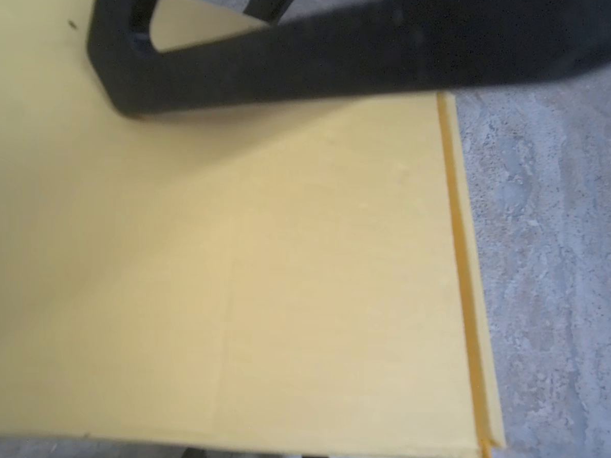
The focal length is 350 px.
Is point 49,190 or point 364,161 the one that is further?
point 364,161

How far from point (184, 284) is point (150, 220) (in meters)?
0.016

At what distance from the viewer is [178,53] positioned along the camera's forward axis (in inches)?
2.58

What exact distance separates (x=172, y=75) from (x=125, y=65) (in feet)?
0.048

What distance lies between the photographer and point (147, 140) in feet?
0.261

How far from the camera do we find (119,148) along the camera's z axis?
77mm

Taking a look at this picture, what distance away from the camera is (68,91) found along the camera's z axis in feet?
0.254

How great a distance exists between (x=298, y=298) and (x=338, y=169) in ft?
0.118

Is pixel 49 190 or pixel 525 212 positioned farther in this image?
pixel 525 212

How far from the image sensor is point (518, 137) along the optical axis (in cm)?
21.5

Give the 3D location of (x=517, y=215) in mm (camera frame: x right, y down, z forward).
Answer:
(102, -5, 190)

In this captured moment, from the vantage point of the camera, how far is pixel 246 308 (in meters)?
0.073

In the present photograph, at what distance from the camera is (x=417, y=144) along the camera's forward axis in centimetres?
10.9

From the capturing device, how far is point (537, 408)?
149 mm

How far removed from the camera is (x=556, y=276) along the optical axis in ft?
0.601

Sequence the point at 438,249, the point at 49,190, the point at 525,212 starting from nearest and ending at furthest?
the point at 49,190 < the point at 438,249 < the point at 525,212

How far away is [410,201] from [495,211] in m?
0.103

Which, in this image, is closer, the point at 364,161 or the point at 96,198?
the point at 96,198

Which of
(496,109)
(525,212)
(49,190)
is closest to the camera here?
(49,190)

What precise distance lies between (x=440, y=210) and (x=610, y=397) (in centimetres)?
13.6

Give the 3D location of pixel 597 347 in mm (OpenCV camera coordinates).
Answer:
(131, 52, 176)

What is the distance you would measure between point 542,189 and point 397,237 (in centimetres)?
14.9

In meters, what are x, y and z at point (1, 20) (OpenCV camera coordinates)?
(-0.074, -0.048, 0.078)
